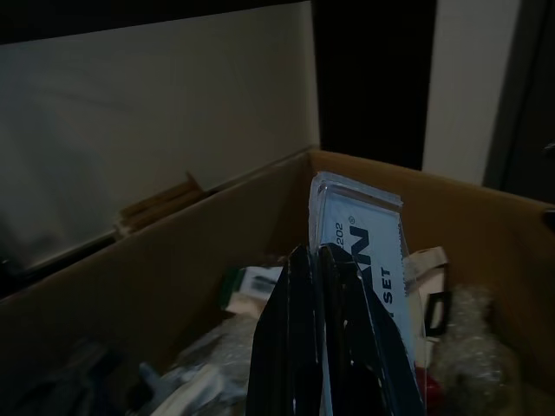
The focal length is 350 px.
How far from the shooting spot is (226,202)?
12.98 inches

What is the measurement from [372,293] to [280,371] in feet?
0.098

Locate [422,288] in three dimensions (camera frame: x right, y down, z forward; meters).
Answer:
(0.126, 0.071, 0.311)

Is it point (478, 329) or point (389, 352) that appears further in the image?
point (478, 329)

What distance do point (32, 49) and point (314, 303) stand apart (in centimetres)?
106.9

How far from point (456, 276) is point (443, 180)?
0.093m

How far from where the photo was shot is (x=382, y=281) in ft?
0.438

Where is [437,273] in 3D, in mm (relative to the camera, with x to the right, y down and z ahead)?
(144, 61, 323)

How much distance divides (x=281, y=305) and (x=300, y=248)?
2.7 cm

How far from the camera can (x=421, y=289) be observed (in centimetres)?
31.0

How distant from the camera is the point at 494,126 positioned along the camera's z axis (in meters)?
0.749

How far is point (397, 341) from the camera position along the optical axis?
0.073m

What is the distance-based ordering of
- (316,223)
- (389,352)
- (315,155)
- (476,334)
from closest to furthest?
(389,352) → (316,223) → (476,334) → (315,155)

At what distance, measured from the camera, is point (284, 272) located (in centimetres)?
9.0

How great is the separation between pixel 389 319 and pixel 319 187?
67mm

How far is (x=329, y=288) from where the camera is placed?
8.7cm

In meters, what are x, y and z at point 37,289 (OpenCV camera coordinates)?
(-0.171, 0.057, 0.246)

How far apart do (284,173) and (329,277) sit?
28.2 cm

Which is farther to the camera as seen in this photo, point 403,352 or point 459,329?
point 459,329

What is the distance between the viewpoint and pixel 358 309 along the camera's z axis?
0.077 meters

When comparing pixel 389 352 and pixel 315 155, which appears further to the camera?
pixel 315 155

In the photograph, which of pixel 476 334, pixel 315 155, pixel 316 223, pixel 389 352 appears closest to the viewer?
pixel 389 352

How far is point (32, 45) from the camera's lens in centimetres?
85.3
